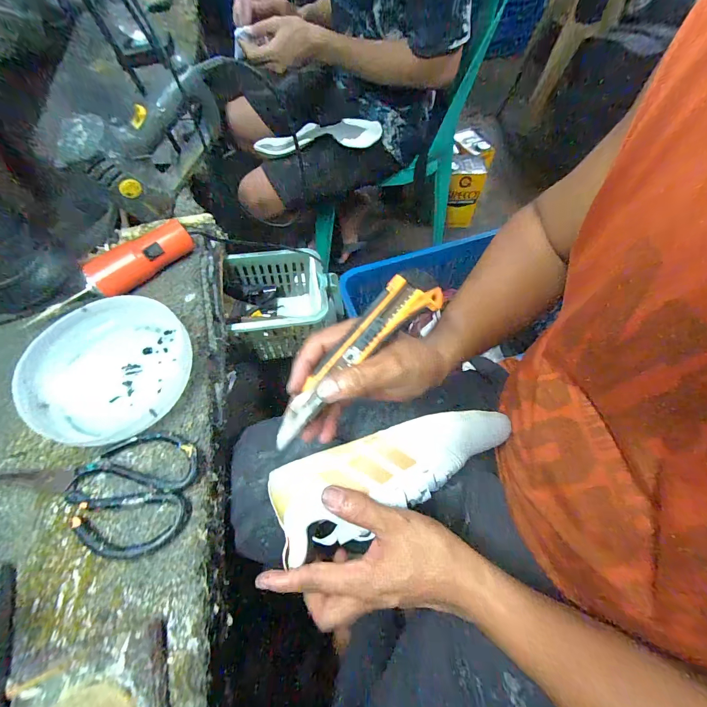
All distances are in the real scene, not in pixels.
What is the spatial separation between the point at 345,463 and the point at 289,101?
815mm

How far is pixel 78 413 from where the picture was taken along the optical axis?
1.066 ft

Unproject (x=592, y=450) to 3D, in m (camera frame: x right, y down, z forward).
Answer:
(0.186, 0.075, 0.262)

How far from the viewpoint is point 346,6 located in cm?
64.9

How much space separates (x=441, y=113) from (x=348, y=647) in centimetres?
94.3

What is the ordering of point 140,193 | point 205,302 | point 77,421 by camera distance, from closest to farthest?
point 77,421 → point 205,302 → point 140,193

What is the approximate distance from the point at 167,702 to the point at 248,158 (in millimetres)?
839

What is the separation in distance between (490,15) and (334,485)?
32.23 inches

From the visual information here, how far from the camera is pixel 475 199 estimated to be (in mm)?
1233

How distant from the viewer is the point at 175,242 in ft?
1.342

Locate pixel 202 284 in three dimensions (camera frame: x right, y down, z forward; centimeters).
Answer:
(-19.6, -9.0, 43.8)

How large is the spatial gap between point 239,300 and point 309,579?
0.442m

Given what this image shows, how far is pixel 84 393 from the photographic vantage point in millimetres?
336

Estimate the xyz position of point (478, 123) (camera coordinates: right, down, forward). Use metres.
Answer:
(0.444, -0.816, 1.198)

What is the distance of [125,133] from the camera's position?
1.414 feet

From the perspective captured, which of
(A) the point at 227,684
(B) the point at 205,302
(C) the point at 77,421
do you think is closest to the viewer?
(A) the point at 227,684

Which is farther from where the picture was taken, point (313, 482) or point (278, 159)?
point (278, 159)

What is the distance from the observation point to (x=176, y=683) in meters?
0.242

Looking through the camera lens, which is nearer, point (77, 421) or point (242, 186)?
point (77, 421)

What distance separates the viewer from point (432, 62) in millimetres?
642

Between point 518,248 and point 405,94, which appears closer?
point 518,248

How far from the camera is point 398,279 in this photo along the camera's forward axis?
26.9 cm

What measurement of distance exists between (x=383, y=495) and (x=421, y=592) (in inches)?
2.84
